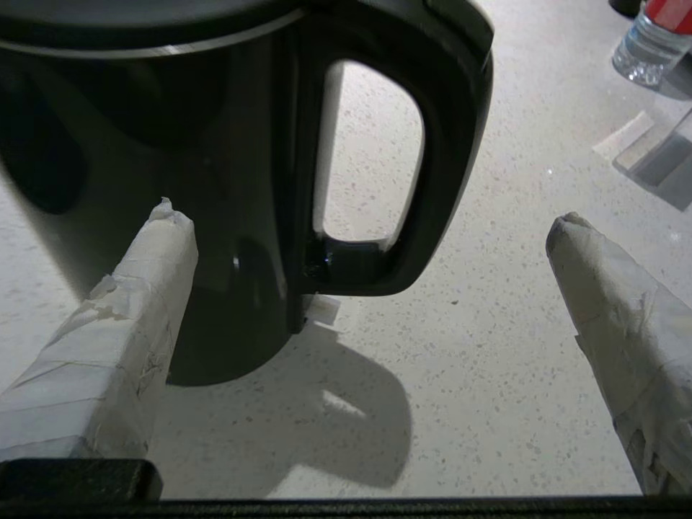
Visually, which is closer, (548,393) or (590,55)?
(548,393)

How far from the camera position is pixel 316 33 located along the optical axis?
0.413 ft

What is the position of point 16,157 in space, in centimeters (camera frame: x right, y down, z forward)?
(-9.7, -3.0, 13.4)

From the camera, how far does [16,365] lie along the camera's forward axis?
257 mm

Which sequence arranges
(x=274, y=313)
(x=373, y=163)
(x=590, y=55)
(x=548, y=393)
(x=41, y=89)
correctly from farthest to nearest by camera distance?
1. (x=590, y=55)
2. (x=373, y=163)
3. (x=548, y=393)
4. (x=274, y=313)
5. (x=41, y=89)

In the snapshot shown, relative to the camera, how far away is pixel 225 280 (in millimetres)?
185

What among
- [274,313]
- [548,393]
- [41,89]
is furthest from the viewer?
[548,393]

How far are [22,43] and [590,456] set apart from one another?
0.332 meters

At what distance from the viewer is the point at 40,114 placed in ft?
0.385

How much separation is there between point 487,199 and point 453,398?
0.174m

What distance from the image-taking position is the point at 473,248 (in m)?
0.354

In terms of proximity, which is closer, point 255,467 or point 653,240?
point 255,467

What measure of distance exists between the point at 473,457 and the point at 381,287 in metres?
0.142

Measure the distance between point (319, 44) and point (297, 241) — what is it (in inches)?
3.34

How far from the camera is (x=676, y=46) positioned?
46.6 cm

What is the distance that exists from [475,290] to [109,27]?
0.285 metres

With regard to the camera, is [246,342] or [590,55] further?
[590,55]

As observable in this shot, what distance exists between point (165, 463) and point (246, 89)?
20.8 cm

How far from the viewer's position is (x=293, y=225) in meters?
0.185

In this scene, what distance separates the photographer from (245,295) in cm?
20.0

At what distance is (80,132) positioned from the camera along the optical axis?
12.1 cm

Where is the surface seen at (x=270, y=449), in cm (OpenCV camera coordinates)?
(-4.2, 10.6, 25.7)

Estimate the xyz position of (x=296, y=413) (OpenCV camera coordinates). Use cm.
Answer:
(-2.9, 9.0, 27.0)
